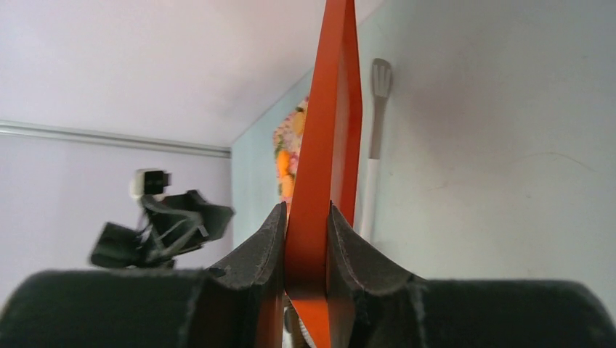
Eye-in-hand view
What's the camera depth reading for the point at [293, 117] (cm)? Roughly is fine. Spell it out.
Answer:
Sixty-eight centimetres
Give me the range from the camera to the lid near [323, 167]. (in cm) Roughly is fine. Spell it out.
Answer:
Fourteen centimetres
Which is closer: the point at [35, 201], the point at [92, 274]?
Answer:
The point at [92, 274]
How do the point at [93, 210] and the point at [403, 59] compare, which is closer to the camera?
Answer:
The point at [403, 59]
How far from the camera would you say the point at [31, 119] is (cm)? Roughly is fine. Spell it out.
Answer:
Seventy-five centimetres
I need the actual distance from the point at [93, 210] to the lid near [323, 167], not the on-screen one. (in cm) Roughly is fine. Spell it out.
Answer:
Ninety-one centimetres
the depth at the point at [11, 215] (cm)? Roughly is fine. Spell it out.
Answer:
Seventy-three centimetres
